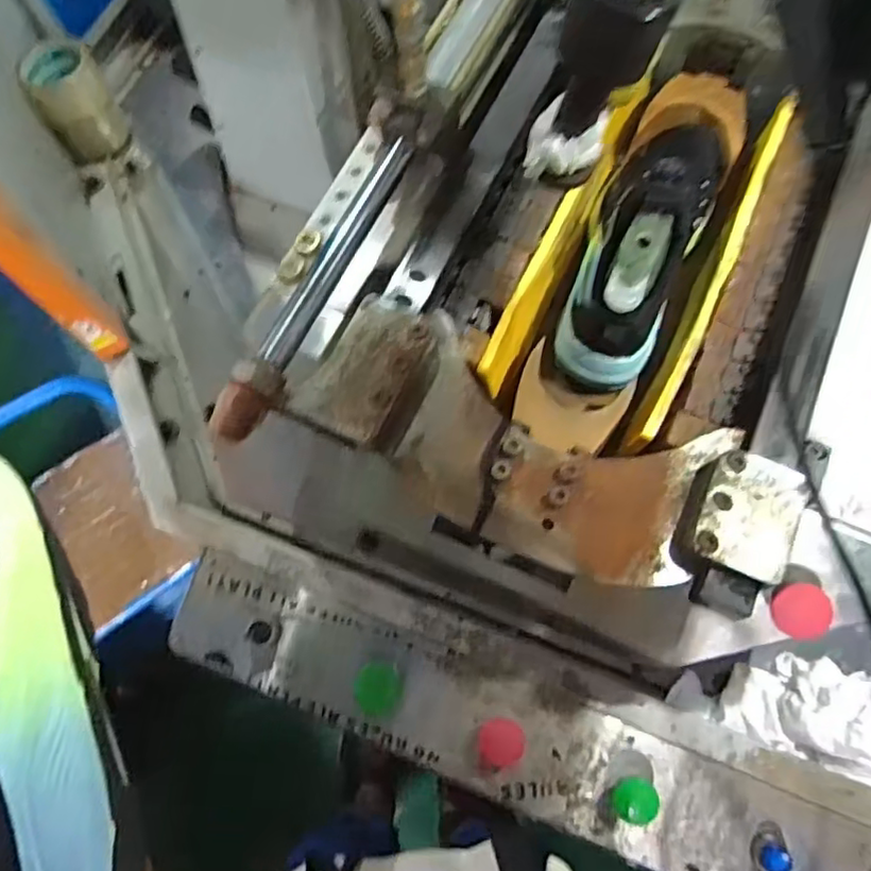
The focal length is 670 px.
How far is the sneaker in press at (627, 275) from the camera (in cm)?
59.7
